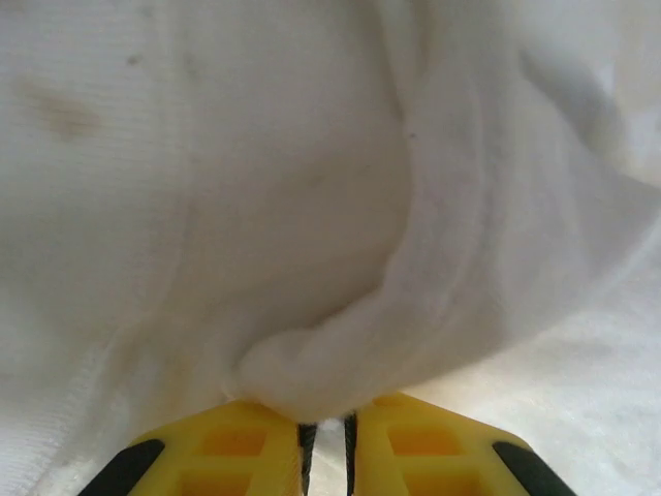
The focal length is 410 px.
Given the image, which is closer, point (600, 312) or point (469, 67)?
point (469, 67)

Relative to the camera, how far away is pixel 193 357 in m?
0.087

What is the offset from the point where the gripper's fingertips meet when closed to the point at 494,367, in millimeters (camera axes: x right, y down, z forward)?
(45, -3, 14)

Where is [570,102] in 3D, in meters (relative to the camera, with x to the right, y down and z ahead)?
(0.054, -0.033, 0.088)

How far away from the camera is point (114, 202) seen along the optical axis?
0.070 metres

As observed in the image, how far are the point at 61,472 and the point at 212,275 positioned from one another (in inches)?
2.10

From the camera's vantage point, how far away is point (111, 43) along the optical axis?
2.45 inches

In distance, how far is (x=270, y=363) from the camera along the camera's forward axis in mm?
79

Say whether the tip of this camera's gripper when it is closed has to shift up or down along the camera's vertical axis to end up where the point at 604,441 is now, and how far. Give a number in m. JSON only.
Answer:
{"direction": "down", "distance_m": 0.028}

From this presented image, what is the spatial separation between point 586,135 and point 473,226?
0.125 ft

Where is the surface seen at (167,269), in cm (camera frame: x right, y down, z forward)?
(-3.0, 0.3, 7.8)

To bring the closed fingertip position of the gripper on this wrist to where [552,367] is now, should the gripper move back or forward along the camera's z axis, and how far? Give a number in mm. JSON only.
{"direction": "forward", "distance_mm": 19}

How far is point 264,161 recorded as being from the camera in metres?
0.076

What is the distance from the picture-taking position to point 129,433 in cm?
8.6

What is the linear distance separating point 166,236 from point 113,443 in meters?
0.048

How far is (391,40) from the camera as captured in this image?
7.4 centimetres

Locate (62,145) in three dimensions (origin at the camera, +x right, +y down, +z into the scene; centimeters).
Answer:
(-4.2, -1.7, 6.5)

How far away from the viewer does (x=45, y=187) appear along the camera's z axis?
0.066m

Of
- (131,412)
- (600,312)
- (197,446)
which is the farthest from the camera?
(600,312)

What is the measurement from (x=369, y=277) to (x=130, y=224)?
0.156ft

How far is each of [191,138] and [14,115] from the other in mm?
26

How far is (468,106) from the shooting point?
0.078m

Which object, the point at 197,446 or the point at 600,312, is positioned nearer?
the point at 197,446

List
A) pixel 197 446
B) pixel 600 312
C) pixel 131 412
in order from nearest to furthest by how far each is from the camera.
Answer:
pixel 197 446
pixel 131 412
pixel 600 312

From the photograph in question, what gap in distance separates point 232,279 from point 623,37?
9.8 centimetres

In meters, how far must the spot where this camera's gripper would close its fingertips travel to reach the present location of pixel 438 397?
0.032

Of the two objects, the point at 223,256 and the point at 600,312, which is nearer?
the point at 223,256
